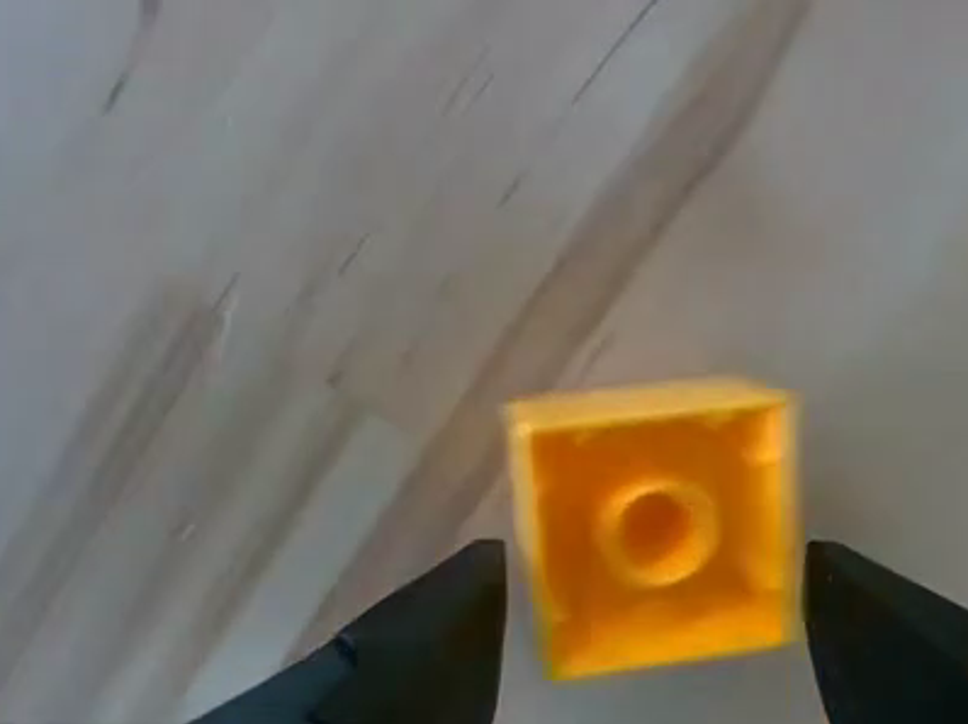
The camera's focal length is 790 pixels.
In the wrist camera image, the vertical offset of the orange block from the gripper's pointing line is 0.8 inches up.
